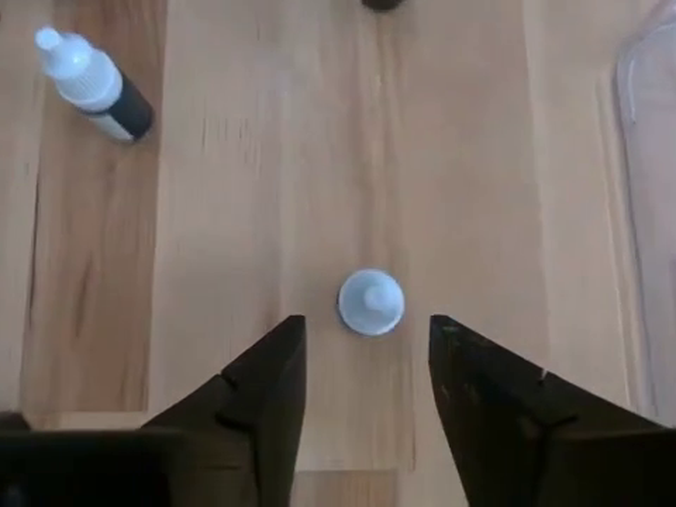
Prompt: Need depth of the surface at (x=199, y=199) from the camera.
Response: Roughly 16.0 centimeters.

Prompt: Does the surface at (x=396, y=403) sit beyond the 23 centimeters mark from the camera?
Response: No.

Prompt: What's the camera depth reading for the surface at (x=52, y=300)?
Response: Looks like 15.4 centimeters.

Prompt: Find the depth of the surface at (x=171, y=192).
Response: Its depth is about 16.0 centimeters.

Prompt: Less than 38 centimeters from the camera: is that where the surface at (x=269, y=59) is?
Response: Yes.

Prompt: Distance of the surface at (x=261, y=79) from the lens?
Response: It's about 16.8 centimeters away.

